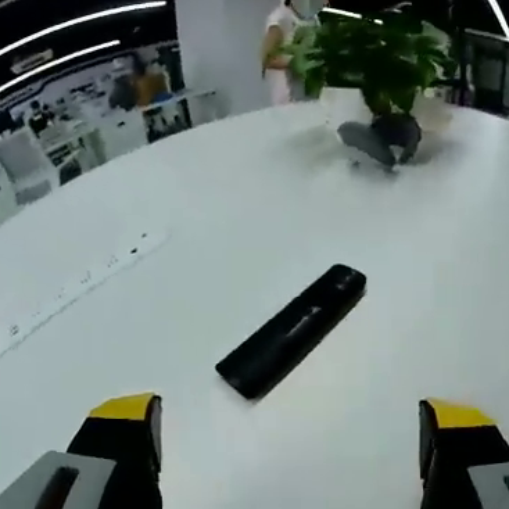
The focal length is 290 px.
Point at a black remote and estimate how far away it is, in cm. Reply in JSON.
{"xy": [268, 355], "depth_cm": 20.5}
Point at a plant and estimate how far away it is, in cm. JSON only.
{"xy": [391, 57], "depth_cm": 42.0}
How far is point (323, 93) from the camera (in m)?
0.559
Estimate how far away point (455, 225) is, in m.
0.339
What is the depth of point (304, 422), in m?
0.172
